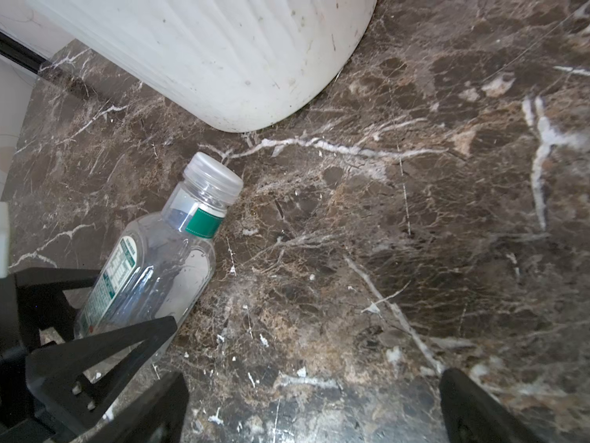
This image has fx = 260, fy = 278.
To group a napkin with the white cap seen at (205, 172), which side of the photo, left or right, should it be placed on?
Left

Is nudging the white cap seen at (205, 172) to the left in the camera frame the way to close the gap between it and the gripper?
No

